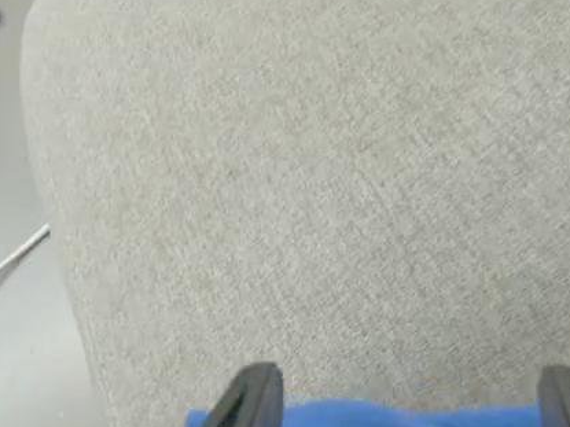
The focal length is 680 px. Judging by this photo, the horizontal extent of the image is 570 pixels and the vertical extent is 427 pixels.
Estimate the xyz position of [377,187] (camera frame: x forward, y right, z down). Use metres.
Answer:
(0.226, 0.030, -0.009)

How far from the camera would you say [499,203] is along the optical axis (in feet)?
0.651

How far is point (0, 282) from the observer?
963mm

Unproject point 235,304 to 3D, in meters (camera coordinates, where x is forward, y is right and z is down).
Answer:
(0.233, -0.017, 0.031)

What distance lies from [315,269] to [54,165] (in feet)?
0.577

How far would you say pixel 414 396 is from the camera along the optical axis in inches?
7.04

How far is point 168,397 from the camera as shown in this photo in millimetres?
228

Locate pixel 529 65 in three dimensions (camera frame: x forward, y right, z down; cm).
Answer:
(22.4, 8.1, -5.0)

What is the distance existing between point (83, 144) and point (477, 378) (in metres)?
0.230

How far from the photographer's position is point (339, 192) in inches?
9.18

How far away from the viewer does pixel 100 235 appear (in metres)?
0.297

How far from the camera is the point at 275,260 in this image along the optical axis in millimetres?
233

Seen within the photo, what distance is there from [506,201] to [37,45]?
31.5 centimetres

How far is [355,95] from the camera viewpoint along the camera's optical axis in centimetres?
25.5

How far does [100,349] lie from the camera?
0.261 m

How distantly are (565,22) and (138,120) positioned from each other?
186mm
